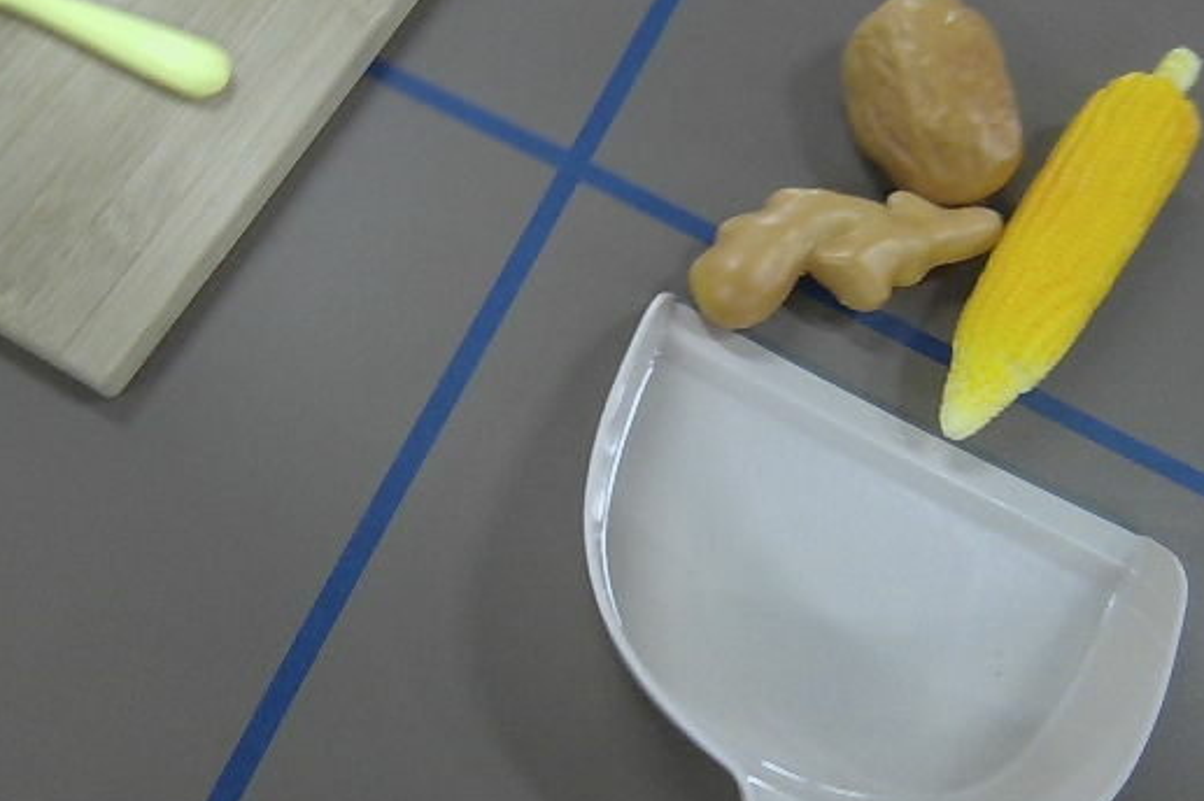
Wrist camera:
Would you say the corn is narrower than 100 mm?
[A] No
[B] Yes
B
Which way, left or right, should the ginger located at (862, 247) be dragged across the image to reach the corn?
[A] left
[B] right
B
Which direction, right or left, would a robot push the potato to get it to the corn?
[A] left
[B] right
B
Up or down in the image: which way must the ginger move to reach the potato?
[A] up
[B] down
A
